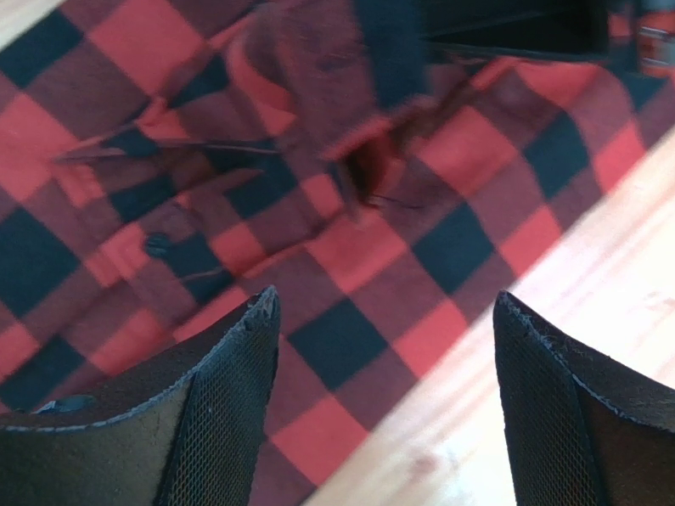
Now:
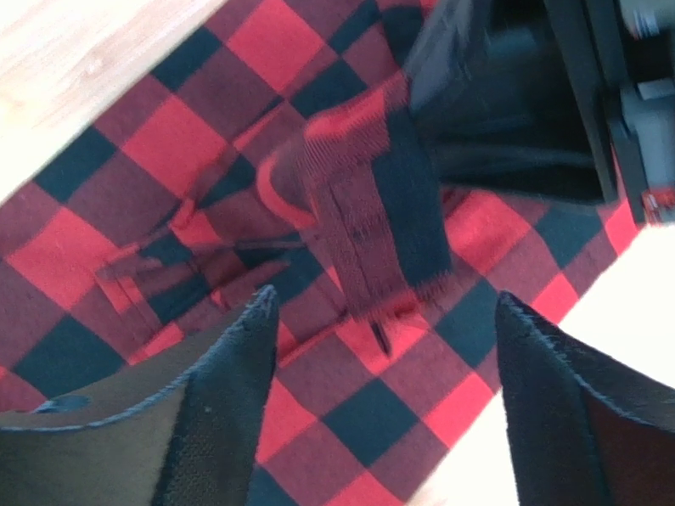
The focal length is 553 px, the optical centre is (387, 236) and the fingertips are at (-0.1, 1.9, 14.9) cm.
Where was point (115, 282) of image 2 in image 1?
[73, 175]
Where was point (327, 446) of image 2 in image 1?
[291, 366]
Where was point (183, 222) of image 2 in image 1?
[152, 120]
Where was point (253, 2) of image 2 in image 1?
out of view
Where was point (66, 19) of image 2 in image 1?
out of view
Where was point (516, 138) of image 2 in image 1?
out of view
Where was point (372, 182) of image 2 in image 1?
[350, 6]
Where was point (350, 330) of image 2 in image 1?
[322, 246]
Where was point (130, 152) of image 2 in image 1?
[97, 41]
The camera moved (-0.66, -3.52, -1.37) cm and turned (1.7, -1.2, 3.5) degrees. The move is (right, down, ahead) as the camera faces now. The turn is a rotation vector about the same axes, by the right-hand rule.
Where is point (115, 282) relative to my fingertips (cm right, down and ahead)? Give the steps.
Same point in image 1: (73, 175)
Lens distortion: small
With the camera's turn undone = (73, 175) rotated by (-1.7, 1.2, -3.5) degrees = (86, 211)
Disparity in y = 211 - 282 = -71 px
Pixels from centre = 211 - 236 = -25 px
Depth = (focal length × move down - pixels from centre × move ahead) / disparity = (553 × (-3.52) - (-25) × (-1.37)) / (-71) = (-1946.56 - 34.25) / (-71) = -1980.81 / (-71) = 27.9 cm
Right of the camera ≈ -13.9 cm
Down from the camera ≈ 2.3 cm
Offset = (right, down, depth) - fingertips = (-13.9, 2.3, 27.9) - (-0.1, 1.9, 14.9) = (-13.8, 0.4, 13.0) cm
Between the fingers? no
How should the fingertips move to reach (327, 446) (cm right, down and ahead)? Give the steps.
Same point in image 1: (291, 366)
Lens distortion: small
With the camera's turn undone = (291, 366) rotated by (-1.7, 1.2, -3.5) degrees = (311, 388)
Disparity in y = 388 - 446 = -58 px
Pixels from centre = 388 - 236 = 152 px
Depth = (focal length × move down - pixels from centre × move ahead) / disparity = (553 × (-3.52) - 152 × (-1.37)) / (-58) = (-1946.56 - (-208.24)) / (-58) = -1738.32 / (-58) = 30.0 cm
Right of the camera = (x - centre x) × depth / focal length = (327 - 387) × 30.0 / 553 = -3.3 cm
Down from the camera = (y - centre y) × depth / focal length = (446 - 236) × 30.0 / 553 = 11.4 cm
Offset = (right, down, depth) - fingertips = (-3.3, 11.4, 30.0) - (-0.1, 1.9, 14.9) = (-3.2, 9.5, 15.1) cm
Between the fingers? no
